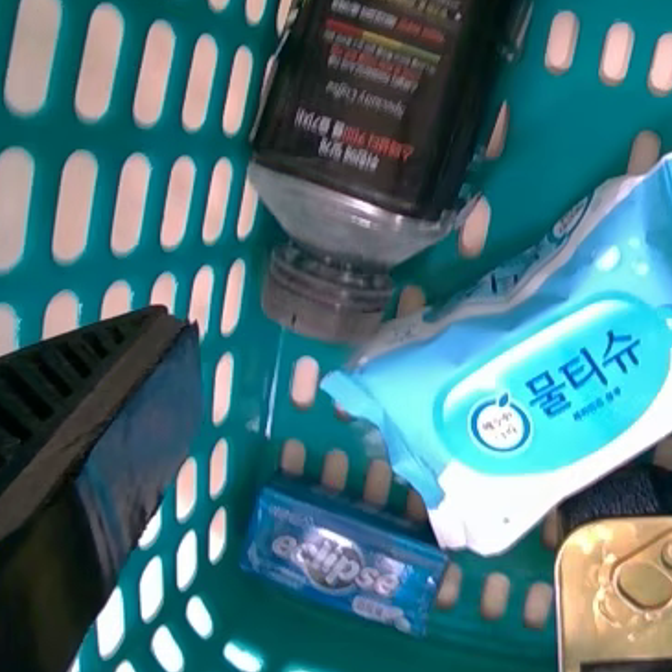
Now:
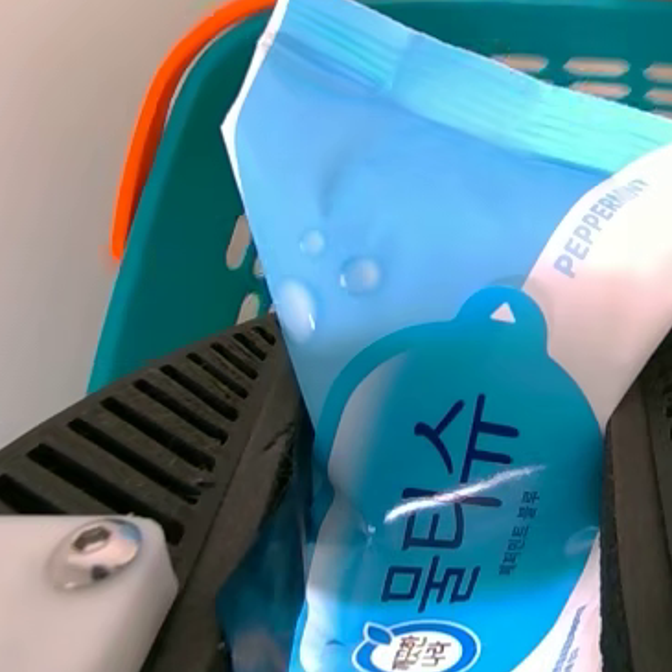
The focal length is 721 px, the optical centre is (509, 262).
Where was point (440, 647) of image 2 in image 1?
moved
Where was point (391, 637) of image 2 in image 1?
moved
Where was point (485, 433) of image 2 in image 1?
moved
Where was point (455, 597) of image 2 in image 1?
moved
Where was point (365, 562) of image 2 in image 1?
moved
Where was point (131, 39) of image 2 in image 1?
out of view
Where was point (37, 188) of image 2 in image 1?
out of view
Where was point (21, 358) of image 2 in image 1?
out of view
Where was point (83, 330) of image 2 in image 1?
out of view
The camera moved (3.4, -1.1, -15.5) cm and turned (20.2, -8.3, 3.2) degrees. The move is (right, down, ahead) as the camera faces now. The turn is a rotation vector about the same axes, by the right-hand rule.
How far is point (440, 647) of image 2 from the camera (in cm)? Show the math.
In image 1: it moved, so can't triangulate
Depth ≈ 10.4 cm
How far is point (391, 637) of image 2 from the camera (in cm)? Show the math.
In image 1: it moved, so can't triangulate
Depth ≈ 10.2 cm
